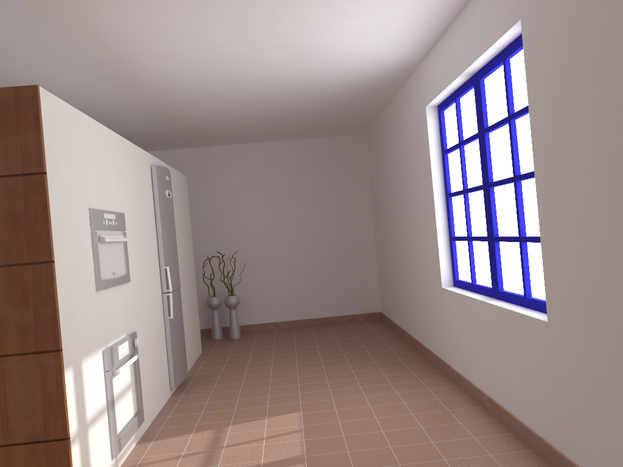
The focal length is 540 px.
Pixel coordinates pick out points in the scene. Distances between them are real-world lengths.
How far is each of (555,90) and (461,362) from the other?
7.40ft

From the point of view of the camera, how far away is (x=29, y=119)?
2422 mm

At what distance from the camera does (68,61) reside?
11.7ft

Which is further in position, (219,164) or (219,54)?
(219,164)

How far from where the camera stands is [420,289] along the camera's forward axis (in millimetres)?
4948

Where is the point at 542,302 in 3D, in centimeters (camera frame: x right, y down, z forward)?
(119, 36, 279)

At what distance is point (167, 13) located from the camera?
9.72ft

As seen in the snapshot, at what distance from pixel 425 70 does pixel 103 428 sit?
3.31 meters

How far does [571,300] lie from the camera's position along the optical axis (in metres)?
2.31

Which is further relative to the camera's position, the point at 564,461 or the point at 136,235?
the point at 136,235

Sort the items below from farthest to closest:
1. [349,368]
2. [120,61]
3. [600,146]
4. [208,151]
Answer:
[208,151], [349,368], [120,61], [600,146]

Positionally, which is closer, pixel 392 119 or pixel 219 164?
pixel 392 119

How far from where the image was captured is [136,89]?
14.2 ft

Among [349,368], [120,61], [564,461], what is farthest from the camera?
[349,368]

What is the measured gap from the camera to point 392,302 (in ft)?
20.9

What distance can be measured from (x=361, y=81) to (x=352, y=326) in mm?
3342

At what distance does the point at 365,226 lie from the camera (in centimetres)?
724

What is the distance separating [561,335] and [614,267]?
1.81ft

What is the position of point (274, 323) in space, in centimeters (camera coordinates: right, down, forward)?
(-49, 119, 717)

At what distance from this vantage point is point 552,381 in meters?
2.55

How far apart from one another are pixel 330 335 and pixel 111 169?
3714 millimetres

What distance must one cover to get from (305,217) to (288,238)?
0.36 metres

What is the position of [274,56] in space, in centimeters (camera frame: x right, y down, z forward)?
(-27, -125, 383)
